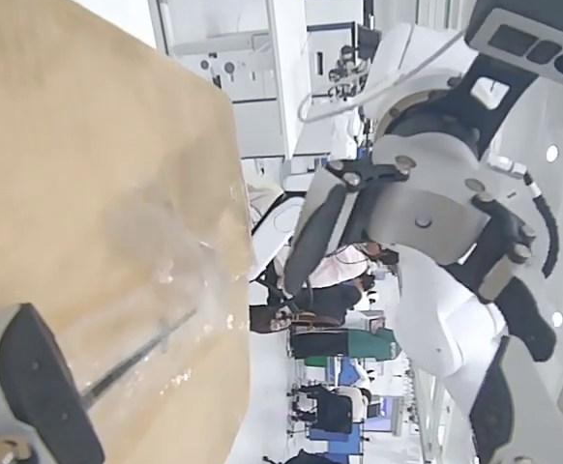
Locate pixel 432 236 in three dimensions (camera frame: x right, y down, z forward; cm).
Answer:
(8.0, 0.3, 24.9)

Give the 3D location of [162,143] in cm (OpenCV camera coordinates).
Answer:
(-5.6, -4.1, 22.7)

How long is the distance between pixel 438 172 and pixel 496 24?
72 millimetres

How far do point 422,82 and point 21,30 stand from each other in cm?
23.7

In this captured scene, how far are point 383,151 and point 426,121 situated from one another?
4.7 centimetres

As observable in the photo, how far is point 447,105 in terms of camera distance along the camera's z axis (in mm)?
286

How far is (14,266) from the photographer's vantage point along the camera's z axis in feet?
0.404

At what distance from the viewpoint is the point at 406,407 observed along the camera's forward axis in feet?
22.584

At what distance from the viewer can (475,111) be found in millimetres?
284

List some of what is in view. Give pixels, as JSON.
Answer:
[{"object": "wrinkled tape", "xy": [162, 271]}]

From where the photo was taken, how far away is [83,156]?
0.161 m

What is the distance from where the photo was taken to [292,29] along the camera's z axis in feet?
6.006

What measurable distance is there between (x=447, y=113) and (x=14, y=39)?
0.762ft

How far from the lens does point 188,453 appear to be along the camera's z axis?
23.8 centimetres

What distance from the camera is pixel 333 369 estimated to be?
6380 millimetres
